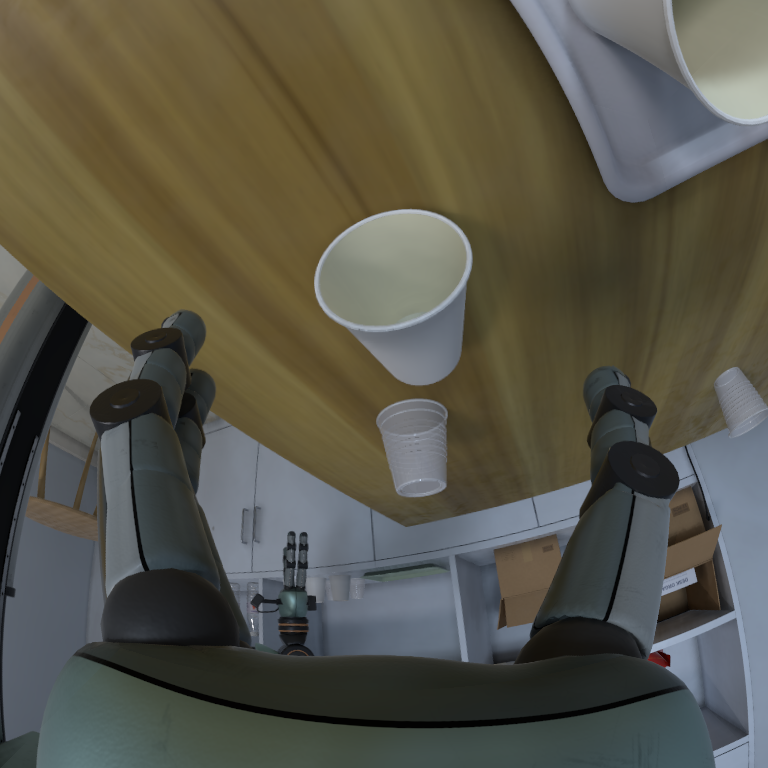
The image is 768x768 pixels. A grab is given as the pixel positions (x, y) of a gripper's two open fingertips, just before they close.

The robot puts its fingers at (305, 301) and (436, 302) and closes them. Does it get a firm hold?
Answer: No

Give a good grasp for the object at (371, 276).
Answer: [[391, 259], [401, 300]]

